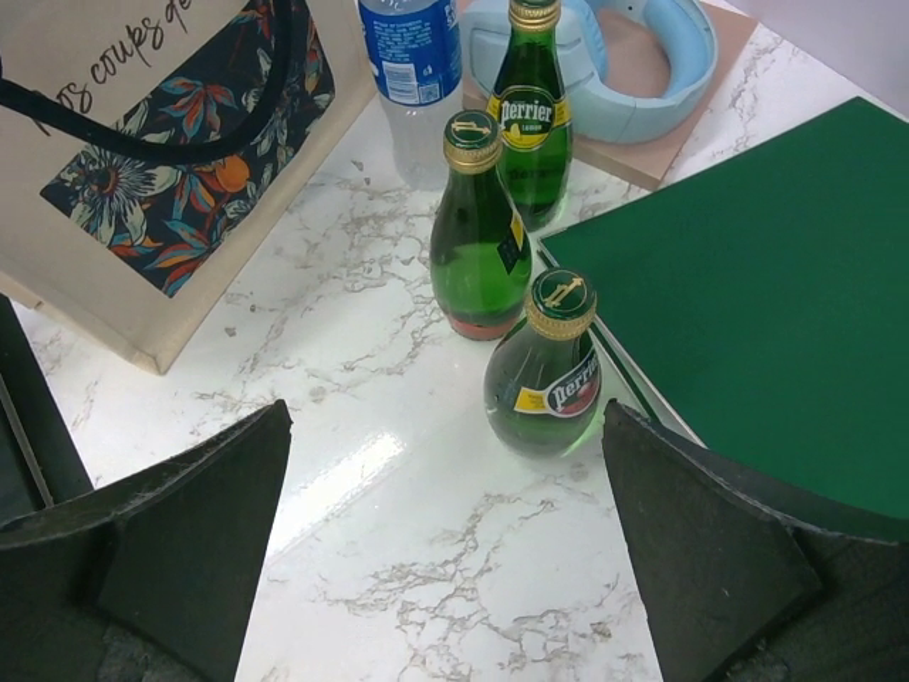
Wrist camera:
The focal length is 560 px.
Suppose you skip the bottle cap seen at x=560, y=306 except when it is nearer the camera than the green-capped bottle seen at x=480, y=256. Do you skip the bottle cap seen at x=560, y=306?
no
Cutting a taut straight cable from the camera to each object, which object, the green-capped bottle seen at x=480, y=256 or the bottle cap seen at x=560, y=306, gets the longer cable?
the green-capped bottle
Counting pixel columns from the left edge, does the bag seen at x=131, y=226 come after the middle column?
no
